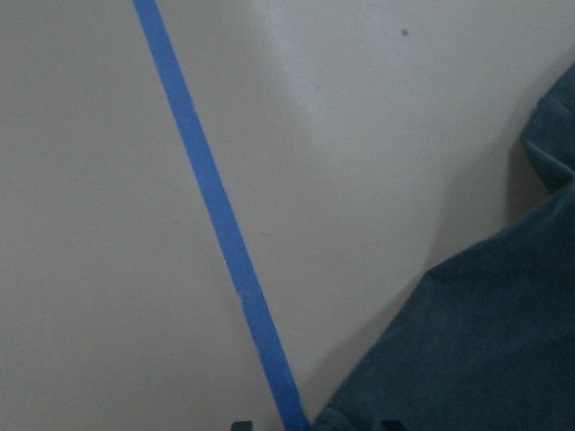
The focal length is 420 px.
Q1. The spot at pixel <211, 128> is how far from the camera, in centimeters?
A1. Around 18.7 centimeters.

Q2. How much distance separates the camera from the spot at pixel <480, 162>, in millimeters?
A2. Close to 206 millimeters.

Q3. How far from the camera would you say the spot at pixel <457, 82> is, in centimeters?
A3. The depth is 21.4 centimeters.

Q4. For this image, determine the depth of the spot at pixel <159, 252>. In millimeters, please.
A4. The spot at pixel <159, 252> sits about 171 millimeters away.

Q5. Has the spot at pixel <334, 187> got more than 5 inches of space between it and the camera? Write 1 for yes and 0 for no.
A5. 1

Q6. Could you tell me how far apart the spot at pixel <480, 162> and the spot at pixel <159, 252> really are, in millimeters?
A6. Roughly 157 millimeters.

